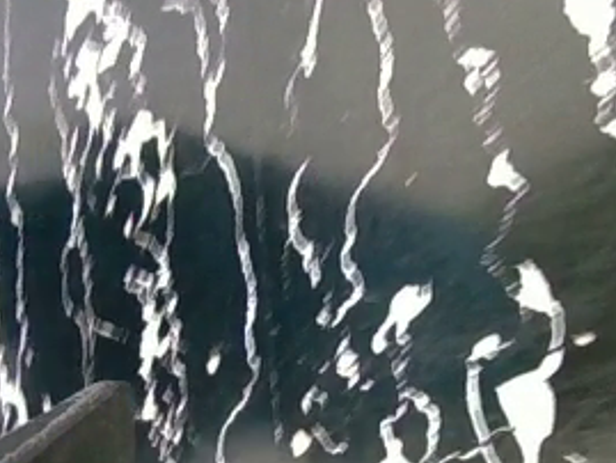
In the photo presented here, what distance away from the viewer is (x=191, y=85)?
1.116 ft

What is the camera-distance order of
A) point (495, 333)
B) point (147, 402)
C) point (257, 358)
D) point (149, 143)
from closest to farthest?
point (495, 333)
point (257, 358)
point (147, 402)
point (149, 143)

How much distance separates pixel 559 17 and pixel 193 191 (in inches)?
5.84

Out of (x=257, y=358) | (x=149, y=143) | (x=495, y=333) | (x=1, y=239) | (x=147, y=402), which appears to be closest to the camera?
(x=495, y=333)

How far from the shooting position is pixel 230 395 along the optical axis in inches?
11.68

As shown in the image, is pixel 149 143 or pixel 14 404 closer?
pixel 149 143

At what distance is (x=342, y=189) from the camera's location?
0.279m

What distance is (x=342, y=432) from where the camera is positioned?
0.261 metres

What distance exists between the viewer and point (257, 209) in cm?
30.3

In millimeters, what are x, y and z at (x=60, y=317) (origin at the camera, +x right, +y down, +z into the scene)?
(-100, 35, 375)

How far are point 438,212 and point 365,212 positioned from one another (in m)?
0.027

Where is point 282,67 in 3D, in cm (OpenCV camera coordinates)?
(-0.8, -5.4, 30.7)

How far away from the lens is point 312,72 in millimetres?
297

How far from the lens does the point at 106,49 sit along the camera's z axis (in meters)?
0.385

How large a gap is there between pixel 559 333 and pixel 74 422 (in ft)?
0.431

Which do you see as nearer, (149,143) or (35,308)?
(149,143)

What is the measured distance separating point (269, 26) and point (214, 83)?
31 millimetres

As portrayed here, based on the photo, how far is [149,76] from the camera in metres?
0.360

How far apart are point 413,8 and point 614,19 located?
67mm

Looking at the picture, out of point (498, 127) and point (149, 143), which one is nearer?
point (498, 127)

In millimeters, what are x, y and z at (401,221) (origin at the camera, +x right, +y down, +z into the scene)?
(27, -3, 259)

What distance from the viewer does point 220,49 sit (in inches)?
13.06

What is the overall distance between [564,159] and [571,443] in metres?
0.072
